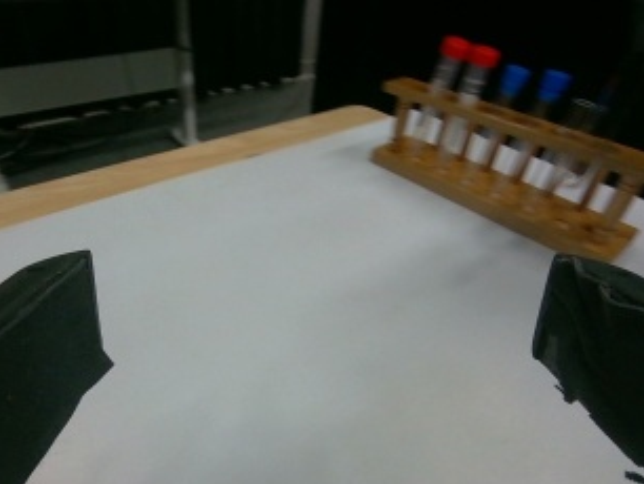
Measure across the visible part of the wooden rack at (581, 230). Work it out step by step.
Real size ≈ 8.8 cm
Edge pixels: (500, 221), (533, 119)
Size in the image = √((533 - 500)² + (221 - 119)²) = 107 px
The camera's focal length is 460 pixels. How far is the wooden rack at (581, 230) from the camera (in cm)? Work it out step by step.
Depth = focal length · real size / size in the image = 460 · 8.8 / 107 = 37.8 cm
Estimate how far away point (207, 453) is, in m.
0.225
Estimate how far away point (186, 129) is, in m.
1.866
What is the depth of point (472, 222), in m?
0.408
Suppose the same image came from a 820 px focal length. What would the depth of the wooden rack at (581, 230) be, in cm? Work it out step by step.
Depth = focal length · real size / size in the image = 820 · 8.8 / 107 = 67.4 cm
